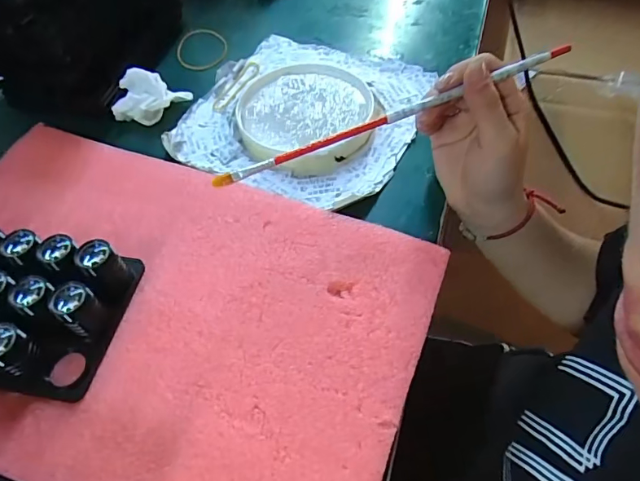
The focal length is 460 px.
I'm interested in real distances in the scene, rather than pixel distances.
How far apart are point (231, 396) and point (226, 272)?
3.35 inches

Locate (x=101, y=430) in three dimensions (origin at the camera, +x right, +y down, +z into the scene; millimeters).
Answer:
(-124, 108, 262)

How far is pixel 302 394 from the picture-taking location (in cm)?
26.6

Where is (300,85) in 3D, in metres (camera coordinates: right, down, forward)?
(-0.018, -0.142, 0.420)

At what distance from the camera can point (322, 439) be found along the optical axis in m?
0.251

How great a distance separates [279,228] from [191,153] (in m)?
0.120

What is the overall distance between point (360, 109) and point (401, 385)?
0.239 m

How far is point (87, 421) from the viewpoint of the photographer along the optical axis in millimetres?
265

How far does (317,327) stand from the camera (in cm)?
28.9

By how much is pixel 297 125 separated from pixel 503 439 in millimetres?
350

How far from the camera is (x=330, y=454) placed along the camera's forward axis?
0.810 feet

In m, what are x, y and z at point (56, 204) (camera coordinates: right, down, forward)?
(-0.207, -0.028, 0.361)

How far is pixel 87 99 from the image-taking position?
0.413m

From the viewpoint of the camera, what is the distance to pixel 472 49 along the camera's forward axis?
0.461m

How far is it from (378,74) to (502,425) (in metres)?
0.358

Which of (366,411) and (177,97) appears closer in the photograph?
(366,411)

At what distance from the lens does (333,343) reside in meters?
0.283

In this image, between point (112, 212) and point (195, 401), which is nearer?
point (195, 401)

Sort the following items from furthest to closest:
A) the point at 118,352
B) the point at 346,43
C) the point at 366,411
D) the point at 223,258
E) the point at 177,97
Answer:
the point at 346,43
the point at 177,97
the point at 223,258
the point at 118,352
the point at 366,411

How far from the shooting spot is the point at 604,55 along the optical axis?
1.946 ft

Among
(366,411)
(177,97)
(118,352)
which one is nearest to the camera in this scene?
(366,411)

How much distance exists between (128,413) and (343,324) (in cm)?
13.6

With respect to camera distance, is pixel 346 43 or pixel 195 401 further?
pixel 346 43
